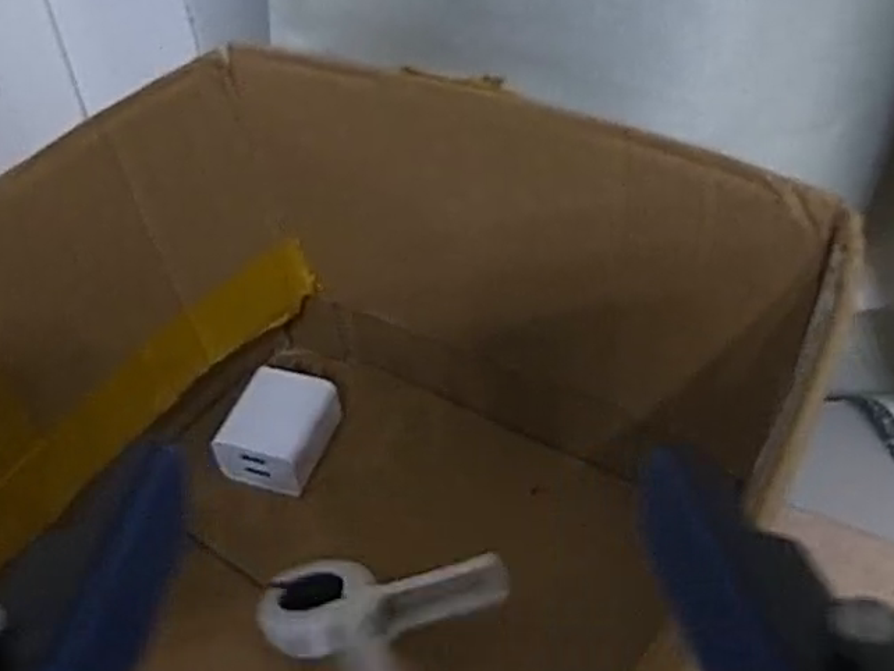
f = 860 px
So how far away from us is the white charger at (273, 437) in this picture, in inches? 13.1
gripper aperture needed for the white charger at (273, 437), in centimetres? 4.2
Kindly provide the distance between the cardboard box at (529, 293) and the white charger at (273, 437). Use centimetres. 12.0
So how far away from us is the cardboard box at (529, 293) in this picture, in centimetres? 29.4
